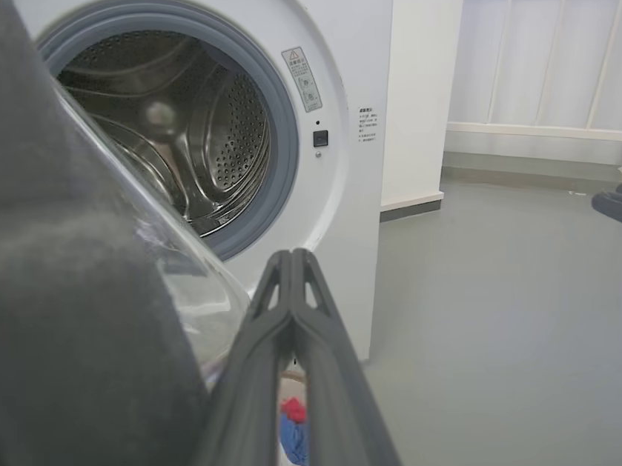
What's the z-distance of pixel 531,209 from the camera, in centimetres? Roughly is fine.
138 centimetres

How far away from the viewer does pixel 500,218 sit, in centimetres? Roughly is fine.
131 centimetres

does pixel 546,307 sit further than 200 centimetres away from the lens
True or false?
false

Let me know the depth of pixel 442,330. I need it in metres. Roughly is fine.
0.83 metres

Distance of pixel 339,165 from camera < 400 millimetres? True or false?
false

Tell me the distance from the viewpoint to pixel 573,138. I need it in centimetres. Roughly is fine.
144 centimetres

